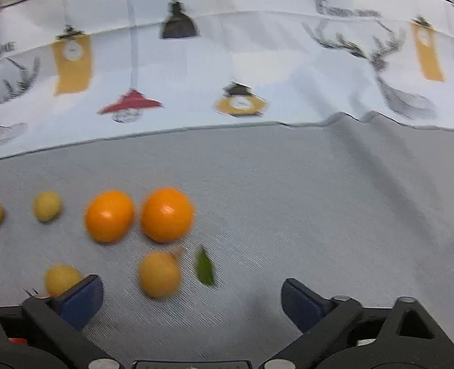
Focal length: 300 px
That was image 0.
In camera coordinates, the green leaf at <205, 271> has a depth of 19.4 cm.
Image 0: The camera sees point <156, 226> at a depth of 20.0 cm.
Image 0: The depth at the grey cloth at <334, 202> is 23.7 cm.
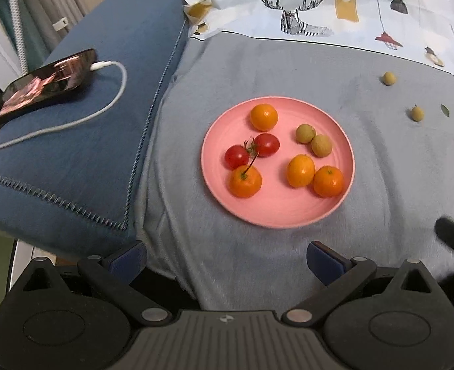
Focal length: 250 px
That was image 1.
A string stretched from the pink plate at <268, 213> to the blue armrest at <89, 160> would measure 21.1 cm.
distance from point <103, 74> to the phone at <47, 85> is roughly 7.2 cm
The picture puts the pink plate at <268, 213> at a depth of 29.3 cm.
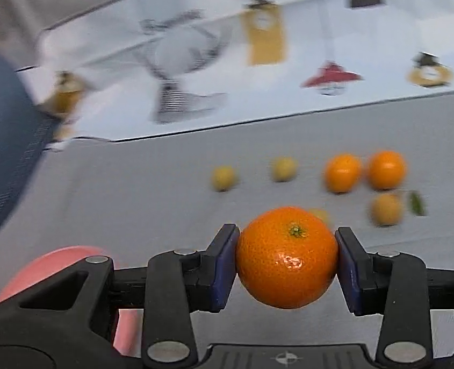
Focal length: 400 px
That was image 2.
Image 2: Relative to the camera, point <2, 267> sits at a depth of 46.6 cm.
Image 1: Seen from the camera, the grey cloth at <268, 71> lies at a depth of 41.4 cm.
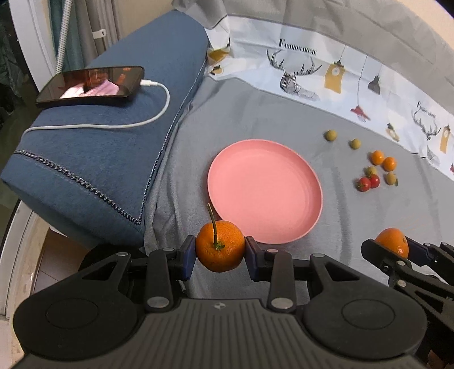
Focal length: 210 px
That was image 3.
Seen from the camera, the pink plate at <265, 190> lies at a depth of 35.7 cm.
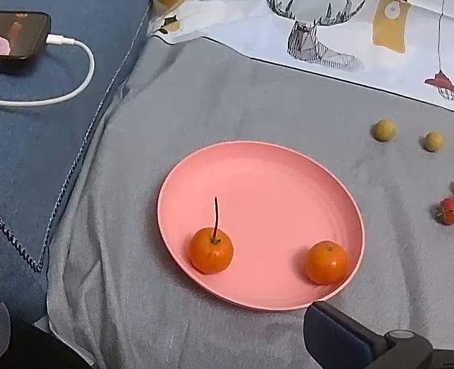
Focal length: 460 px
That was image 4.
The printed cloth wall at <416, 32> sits 74.2 cm from the camera.
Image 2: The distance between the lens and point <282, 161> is 44.2 cm.
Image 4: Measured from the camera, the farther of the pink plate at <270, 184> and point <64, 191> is the pink plate at <270, 184>.
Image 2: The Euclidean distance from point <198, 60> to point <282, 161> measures 29.2 cm.
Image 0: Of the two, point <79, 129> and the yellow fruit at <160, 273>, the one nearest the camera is the yellow fruit at <160, 273>.
